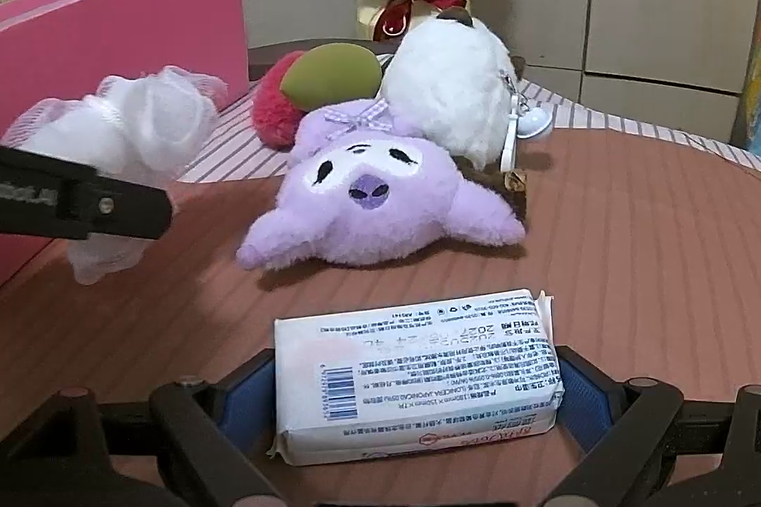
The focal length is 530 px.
**Question:** Sweeping the gripper from the image's left edge toward its right edge, which object does it meet first, the sponge or the purple plush at (x=372, y=192)?
(1) the sponge (2) the purple plush
**Answer:** 1

**Question:** The arm nudges the purple plush at (x=372, y=192) directly toward the sponge. In which image direction does the purple plush at (x=372, y=192) move, right or left?
(1) right (2) left
**Answer:** 2

**Question:** Is it false that the pink pompom is closer to the camera than the sponge?
(1) no (2) yes
**Answer:** 2

**Question:** Pick the item nearer the photo's right edge: the pink pompom or the white tissue pack?
(1) the white tissue pack (2) the pink pompom
**Answer:** 1

**Question:** Which is horizontally closer to the left edge of the image, the pink pompom or the white tissue pack?
(1) the white tissue pack (2) the pink pompom
**Answer:** 2

